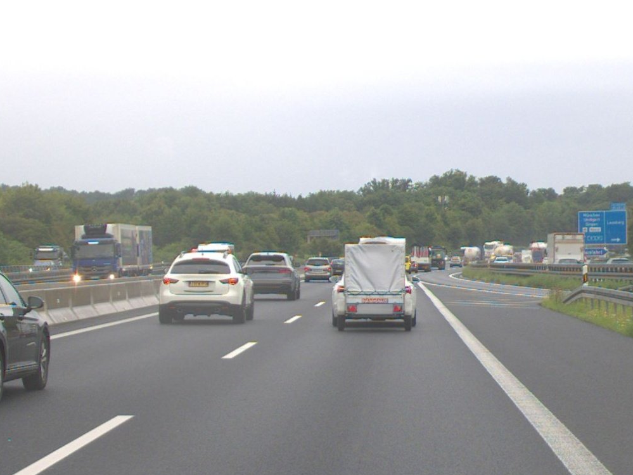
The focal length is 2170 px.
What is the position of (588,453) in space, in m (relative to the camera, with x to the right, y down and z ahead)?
(2.13, 1.67, 16.91)

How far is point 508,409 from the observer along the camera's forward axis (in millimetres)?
21296

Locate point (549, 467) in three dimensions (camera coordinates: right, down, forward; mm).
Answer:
(1697, 1664, 15786)

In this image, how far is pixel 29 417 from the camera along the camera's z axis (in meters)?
20.4

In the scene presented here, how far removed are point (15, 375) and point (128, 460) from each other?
5284mm

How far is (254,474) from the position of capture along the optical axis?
49.8 ft

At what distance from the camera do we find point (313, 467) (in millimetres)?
15632

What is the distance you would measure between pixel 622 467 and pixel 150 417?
5.83 metres

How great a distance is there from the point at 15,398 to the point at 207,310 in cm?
2577

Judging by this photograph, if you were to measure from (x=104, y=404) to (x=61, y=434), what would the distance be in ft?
11.6

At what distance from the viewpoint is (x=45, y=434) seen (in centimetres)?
1871

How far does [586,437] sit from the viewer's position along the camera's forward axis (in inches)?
717

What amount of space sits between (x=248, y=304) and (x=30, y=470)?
32.7m

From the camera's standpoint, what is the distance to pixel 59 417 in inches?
799

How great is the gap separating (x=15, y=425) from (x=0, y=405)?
5.69ft

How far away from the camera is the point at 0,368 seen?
21.0 meters

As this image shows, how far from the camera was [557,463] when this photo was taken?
16113mm

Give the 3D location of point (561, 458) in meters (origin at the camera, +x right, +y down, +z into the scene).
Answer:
(1.86, 1.67, 16.42)
